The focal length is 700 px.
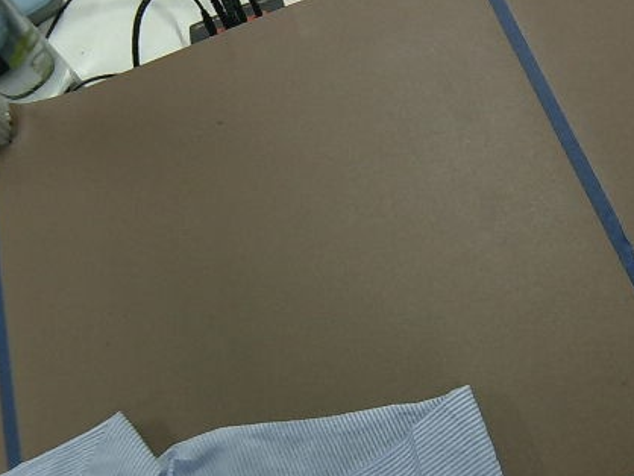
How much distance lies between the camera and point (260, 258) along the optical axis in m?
0.46

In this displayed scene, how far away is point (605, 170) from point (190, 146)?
283mm

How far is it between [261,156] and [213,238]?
0.223 feet

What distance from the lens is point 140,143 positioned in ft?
1.72

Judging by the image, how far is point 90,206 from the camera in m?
0.51

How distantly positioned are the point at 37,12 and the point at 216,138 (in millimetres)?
357

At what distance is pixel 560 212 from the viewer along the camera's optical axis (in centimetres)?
42.5

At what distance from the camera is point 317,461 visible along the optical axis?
39.5 cm

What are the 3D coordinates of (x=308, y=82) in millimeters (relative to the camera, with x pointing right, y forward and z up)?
(-6, 513, 111)

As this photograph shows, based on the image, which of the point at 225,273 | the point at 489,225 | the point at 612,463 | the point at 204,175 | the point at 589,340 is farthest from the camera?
the point at 204,175

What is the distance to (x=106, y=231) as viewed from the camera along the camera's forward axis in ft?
1.64

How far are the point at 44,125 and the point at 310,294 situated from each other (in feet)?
0.86

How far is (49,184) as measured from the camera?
20.83 inches

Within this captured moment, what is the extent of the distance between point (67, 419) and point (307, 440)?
15.7 centimetres

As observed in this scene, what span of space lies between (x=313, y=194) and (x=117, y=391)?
0.587 feet

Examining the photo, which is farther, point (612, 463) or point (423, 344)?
point (423, 344)

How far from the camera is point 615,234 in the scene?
1.349 ft

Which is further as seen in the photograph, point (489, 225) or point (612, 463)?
point (489, 225)

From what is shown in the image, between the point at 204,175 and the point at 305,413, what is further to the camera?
the point at 204,175

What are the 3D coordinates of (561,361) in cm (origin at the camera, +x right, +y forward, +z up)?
(13.9, 38.7, -7.0)

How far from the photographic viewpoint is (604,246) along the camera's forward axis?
0.41m

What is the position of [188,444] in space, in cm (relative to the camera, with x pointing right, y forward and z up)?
(-7.7, 41.7, -12.4)

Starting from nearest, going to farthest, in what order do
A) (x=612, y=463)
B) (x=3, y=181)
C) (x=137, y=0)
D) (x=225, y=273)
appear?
(x=612, y=463) < (x=225, y=273) < (x=3, y=181) < (x=137, y=0)
